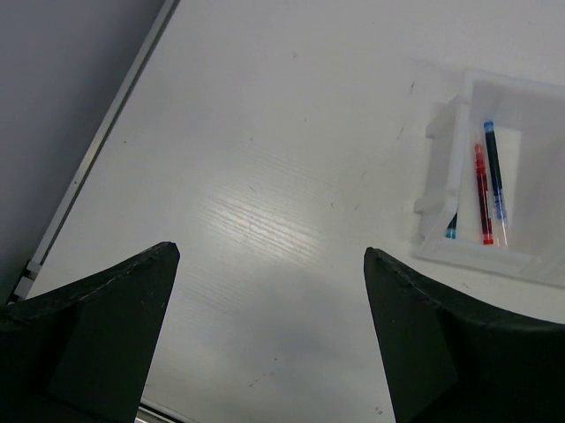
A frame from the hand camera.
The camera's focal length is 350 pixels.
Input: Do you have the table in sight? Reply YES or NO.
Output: YES
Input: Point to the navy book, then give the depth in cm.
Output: Not in view
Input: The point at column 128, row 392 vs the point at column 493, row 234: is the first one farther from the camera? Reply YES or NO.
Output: NO
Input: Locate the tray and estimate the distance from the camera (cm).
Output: column 446, row 176, 31.6 cm
